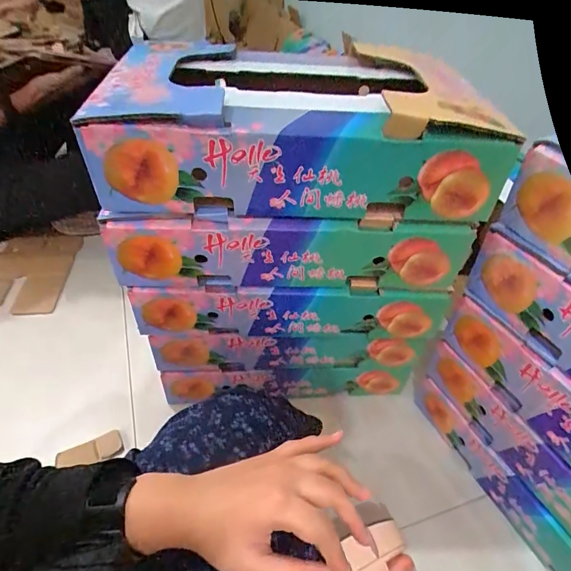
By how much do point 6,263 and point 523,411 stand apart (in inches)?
38.90

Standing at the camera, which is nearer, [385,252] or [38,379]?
[385,252]

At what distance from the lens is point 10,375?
0.733 metres

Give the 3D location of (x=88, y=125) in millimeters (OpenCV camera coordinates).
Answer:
(-168, -137, 358)

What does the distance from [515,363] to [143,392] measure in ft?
1.826

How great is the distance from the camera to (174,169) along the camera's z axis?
1.262 feet

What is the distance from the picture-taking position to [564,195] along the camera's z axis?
1.271 ft

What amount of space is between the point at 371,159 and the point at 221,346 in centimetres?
33.7

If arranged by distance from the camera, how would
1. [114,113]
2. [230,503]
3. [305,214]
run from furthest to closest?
1. [305,214]
2. [114,113]
3. [230,503]

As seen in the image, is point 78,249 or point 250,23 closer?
point 78,249

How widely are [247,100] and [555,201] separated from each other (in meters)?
0.306

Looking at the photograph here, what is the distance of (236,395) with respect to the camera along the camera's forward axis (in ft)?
1.472

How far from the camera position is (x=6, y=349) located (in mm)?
750

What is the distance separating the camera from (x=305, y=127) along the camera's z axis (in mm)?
384

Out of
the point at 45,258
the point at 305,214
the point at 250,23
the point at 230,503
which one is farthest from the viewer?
the point at 250,23

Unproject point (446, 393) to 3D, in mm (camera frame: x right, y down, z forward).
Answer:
(240, 161, 624)

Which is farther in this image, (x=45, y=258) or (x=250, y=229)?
(x=45, y=258)

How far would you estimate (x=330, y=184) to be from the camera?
403mm

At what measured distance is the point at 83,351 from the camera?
2.509 ft

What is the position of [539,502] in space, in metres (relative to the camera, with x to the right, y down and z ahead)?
(0.313, 0.268, 0.515)

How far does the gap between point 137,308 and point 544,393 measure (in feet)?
1.553

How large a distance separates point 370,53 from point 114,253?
0.386 m

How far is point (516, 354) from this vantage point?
1.557 feet
